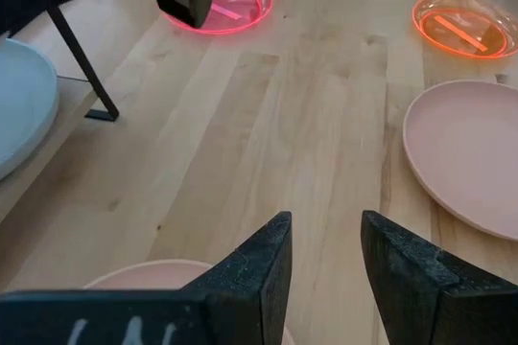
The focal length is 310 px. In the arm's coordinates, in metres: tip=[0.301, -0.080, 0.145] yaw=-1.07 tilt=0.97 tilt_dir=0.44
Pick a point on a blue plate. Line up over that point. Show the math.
Blue plate: pixel (14, 103)
Spot straight below the gripper: (297, 316)
Offset right in the picture ≈ -0.234 m
Offset up in the picture ≈ 0.144 m
Picture right, in the arm's axes = (cos(yaw), sin(yaw)) = (cos(-1.07), sin(-1.07)) = (0.480, -0.877)
Picture up, in the arm's axes = (-sin(yaw), cos(yaw)) = (0.877, 0.480)
Move = offset right * picture right + offset up * picture up = -0.234 * (0.480, -0.877) + 0.144 * (0.877, 0.480) = (0.014, 0.274) m
New position = tip + move = (0.301, -0.080) + (0.014, 0.274) = (0.315, 0.194) m
Length of the move = sqrt(0.014^2 + 0.274^2) = 0.274 m
Lined up before the move (within 0.02 m)? 0.274 >= 0.02, so no
